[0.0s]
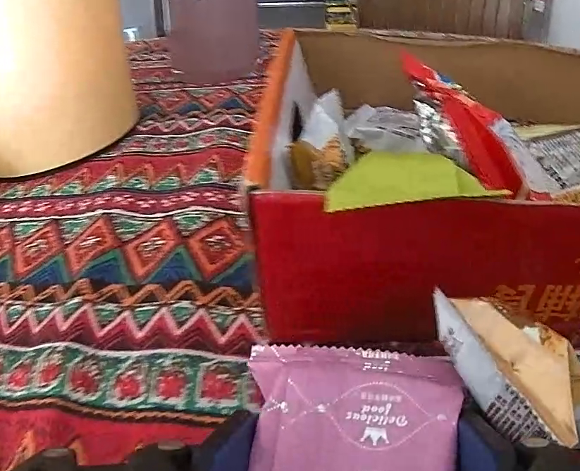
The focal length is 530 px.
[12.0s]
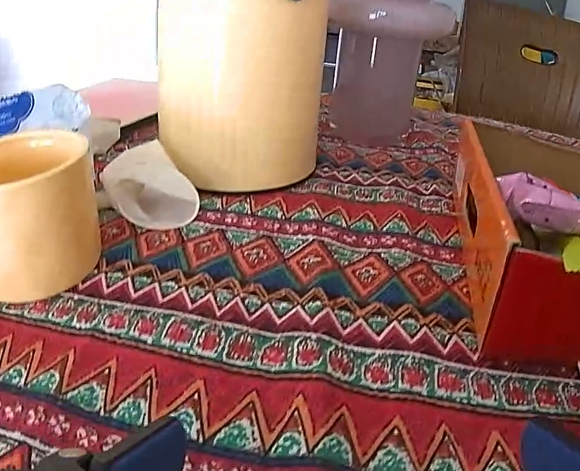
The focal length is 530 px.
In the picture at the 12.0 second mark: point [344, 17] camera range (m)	0.488
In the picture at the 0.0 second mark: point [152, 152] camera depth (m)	0.358
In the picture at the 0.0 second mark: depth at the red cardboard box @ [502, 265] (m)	0.173
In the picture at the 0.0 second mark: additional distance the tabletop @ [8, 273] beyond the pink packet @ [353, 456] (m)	0.141
